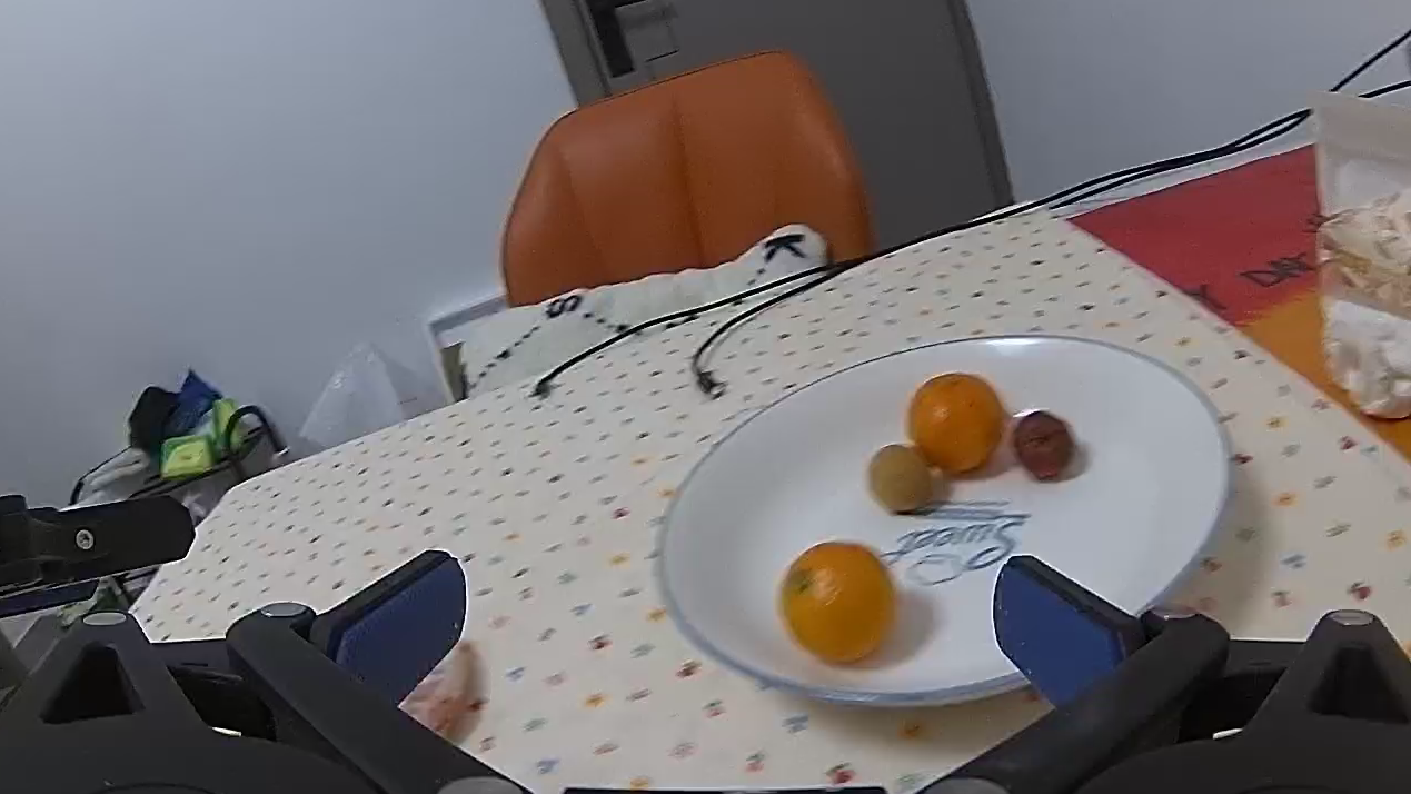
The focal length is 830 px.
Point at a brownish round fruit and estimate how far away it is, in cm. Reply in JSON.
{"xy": [902, 482], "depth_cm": 31.7}
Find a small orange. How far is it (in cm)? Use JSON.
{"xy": [841, 587], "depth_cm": 25.3}
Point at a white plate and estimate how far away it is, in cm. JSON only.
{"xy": [778, 487], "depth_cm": 34.5}
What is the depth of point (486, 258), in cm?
180.2
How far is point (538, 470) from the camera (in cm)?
47.9
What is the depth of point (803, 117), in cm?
89.7
